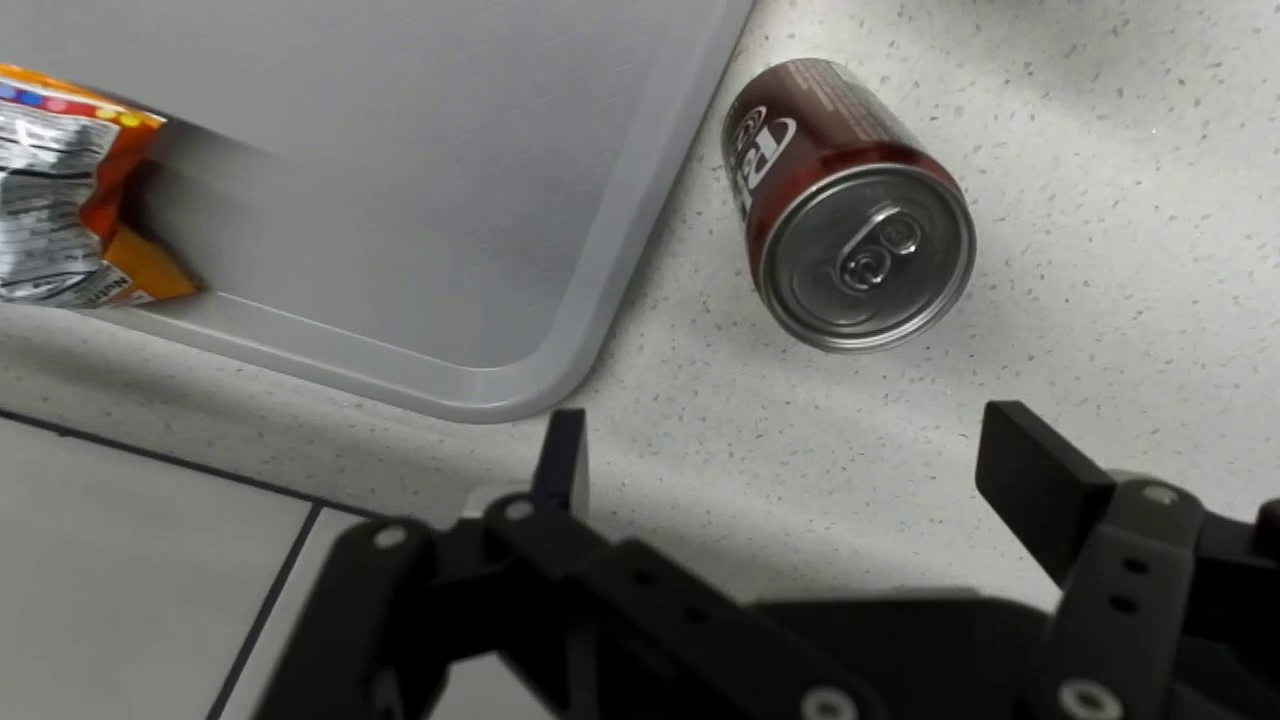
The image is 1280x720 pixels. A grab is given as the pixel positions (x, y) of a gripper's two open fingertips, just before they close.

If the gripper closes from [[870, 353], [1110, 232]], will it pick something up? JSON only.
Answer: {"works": false, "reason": "misses"}

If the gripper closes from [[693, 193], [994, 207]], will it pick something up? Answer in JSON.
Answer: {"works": true}

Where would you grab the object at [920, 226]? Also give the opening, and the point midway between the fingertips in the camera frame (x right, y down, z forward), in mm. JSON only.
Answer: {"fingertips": [[721, 278], [973, 142]], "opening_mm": 78, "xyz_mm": [56, -39, 210]}

